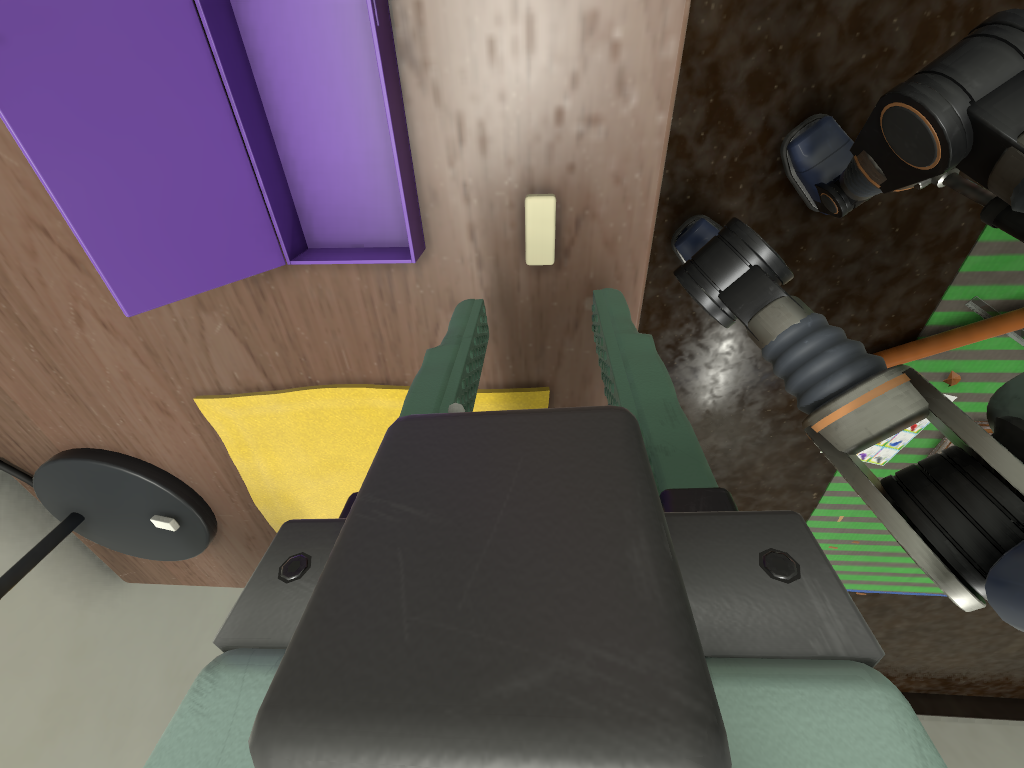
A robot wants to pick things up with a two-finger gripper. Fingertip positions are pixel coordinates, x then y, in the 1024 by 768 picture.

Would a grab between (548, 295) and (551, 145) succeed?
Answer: Yes

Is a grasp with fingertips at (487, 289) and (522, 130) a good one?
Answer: No

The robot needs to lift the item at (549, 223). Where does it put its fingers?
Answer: [[506, 228], [573, 227]]

